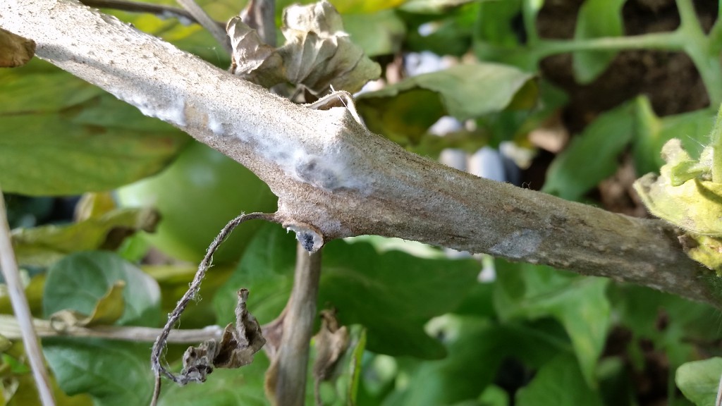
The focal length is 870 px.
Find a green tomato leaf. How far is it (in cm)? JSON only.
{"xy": [357, 290], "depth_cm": 24.6}
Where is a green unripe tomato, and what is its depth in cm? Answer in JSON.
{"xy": [200, 204], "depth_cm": 25.2}
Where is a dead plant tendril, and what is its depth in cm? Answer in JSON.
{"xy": [230, 330], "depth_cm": 16.6}
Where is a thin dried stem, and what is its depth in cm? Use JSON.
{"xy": [194, 290], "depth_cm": 16.0}
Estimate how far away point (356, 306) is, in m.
0.245
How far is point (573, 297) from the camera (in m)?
0.260
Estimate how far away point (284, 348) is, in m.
0.198
